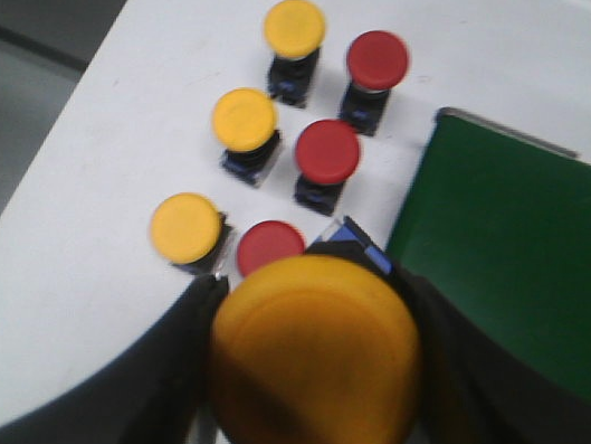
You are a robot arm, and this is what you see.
* **the surface at (555, 224) compared to the surface at (439, 437), nearer:** the surface at (439, 437)
* **foreground pick, the surface at (352, 256) vs the surface at (562, 379):** the surface at (352, 256)
* **depth reading for the surface at (524, 107):** 38.8 centimeters
* **depth to the surface at (163, 277):** 37.0 centimeters
